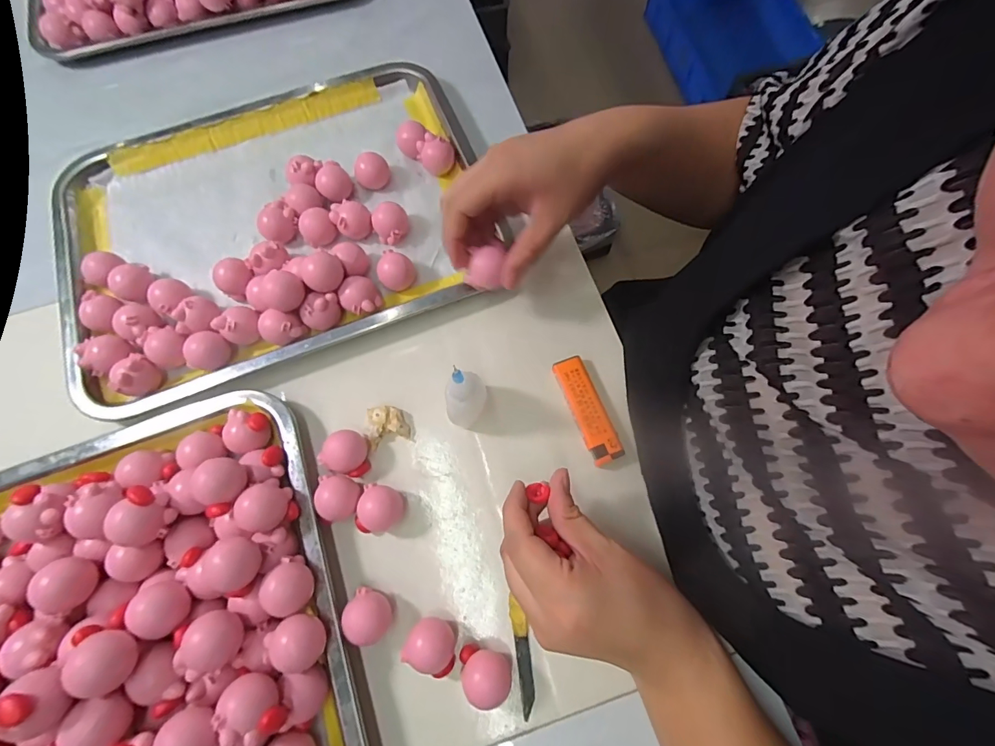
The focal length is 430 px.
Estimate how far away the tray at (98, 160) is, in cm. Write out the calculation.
Endpoints: (57, 297), (474, 157)
Physical size: about 37.4 cm
Size in the image = sqrt((474 - 57)^2 + (297 - 157)^2) = 440 px
Distance from the camera = focal length * physical size / size in the image = 430 * 37.4 / 440 = 36.5 cm
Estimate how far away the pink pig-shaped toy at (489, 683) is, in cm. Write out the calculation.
Endpoints: (485, 648), (485, 711)
Physical size: about 3.8 cm
Size in the image = 711 - 648 = 63 px
Distance from the camera = focal length * physical size / size in the image = 430 * 3.8 / 63 = 25.9 cm
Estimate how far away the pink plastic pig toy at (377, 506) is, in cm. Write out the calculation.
Endpoints: (355, 509), (406, 509)
Physical size: about 3.5 cm
Size in the image = 406 - 355 = 51 px
Distance from the camera = focal length * physical size / size in the image = 430 * 3.5 / 51 = 29.5 cm
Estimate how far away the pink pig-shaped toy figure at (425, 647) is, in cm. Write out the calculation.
Endpoints: (434, 616), (434, 677)
Physical size: about 3.8 cm
Size in the image = 677 - 616 = 61 px
Distance from the camera = focal length * physical size / size in the image = 430 * 3.8 / 61 = 26.8 cm
